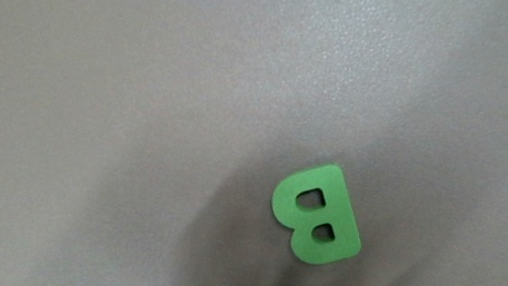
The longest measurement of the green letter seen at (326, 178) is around 0.03 m.
